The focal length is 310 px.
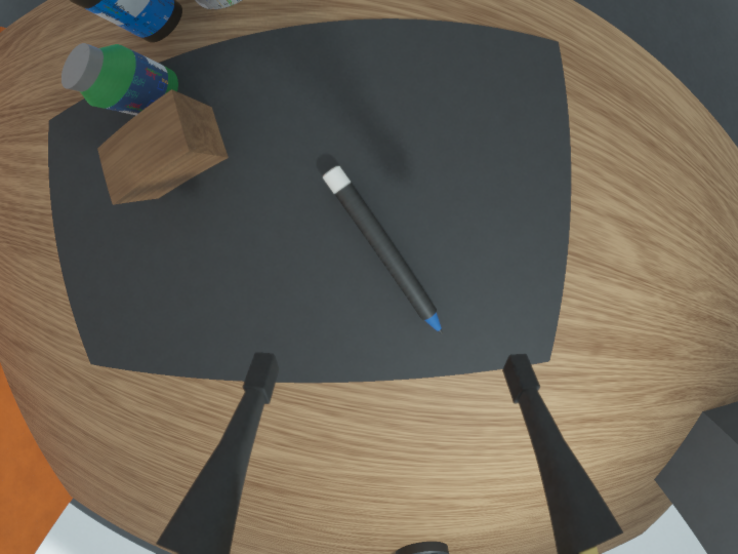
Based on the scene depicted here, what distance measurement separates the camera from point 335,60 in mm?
183

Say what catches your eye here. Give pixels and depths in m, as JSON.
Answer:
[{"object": "block", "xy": [161, 149], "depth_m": 0.146}, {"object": "marker", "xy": [381, 245], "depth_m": 0.208}, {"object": "bottle", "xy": [117, 77], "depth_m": 0.118}]

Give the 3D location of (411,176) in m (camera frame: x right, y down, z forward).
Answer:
(0.030, -0.070, 0.208)

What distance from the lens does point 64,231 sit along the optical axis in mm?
212

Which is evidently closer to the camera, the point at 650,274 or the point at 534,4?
the point at 534,4

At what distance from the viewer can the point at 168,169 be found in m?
0.158

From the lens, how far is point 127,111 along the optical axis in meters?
0.154

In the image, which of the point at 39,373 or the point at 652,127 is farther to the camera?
the point at 39,373

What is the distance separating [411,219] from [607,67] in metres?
0.246

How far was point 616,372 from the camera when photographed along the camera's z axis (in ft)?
0.876

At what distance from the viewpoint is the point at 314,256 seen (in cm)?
22.4

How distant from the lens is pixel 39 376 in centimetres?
27.4

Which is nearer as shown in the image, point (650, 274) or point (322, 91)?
point (322, 91)

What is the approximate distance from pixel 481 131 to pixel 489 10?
0.112 meters

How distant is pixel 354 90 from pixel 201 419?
0.343 metres

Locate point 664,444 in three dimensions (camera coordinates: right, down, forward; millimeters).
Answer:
(571, 324, 332)

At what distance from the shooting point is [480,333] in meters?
0.244

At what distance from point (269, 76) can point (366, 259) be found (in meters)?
0.157
